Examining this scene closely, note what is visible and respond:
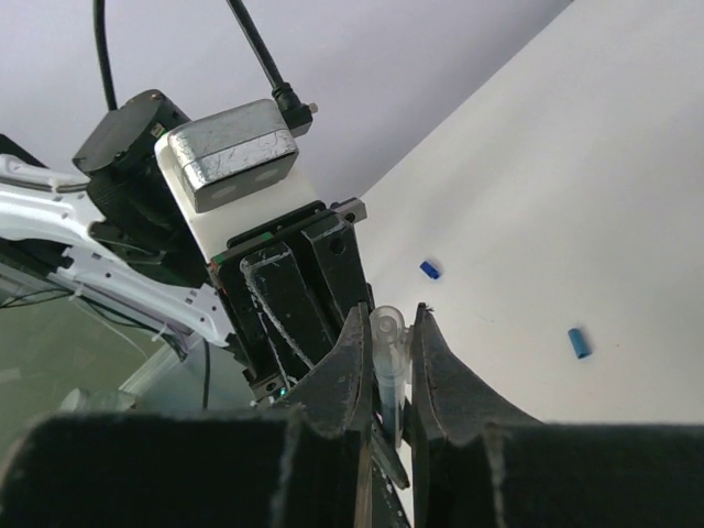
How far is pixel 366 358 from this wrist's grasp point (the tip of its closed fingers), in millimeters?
48

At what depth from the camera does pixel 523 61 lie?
76.8cm

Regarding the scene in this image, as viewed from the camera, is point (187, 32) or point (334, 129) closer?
point (187, 32)

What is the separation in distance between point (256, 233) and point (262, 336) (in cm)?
5.0

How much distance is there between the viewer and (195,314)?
0.585 meters

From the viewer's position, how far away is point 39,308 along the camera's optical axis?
862 mm

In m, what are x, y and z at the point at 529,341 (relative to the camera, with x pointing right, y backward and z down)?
(0.194, -0.501, 0.085)

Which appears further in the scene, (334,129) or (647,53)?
(334,129)

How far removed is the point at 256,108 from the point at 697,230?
18.32 inches

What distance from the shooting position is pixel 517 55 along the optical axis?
0.787m

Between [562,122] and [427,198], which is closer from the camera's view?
[562,122]

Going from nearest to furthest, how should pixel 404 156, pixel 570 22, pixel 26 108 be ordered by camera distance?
pixel 26 108 → pixel 570 22 → pixel 404 156

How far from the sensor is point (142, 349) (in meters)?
1.023

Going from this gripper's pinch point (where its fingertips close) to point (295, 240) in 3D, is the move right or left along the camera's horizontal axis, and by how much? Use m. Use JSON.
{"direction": "left", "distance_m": 0.039}

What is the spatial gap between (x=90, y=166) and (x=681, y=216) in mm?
518

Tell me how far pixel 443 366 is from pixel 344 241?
127 millimetres

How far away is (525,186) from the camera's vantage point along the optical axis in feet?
2.032

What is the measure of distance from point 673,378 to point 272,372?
0.356 meters

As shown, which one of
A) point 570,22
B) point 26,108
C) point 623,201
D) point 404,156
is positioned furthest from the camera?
point 404,156

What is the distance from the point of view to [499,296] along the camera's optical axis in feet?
1.824

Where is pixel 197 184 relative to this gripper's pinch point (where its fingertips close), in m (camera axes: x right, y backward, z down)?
(-0.067, -0.022, -0.045)

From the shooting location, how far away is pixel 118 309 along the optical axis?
909mm

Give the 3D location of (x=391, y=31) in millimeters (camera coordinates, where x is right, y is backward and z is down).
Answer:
(65, -776, -383)

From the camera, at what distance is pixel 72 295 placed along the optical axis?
0.852 metres

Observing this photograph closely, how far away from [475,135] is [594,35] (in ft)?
0.764

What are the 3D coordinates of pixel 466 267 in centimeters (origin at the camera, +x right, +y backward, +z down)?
(15.1, -61.2, 0.5)

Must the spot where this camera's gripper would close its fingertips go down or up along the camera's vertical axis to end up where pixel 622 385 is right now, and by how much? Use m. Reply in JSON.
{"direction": "down", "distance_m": 0.096}
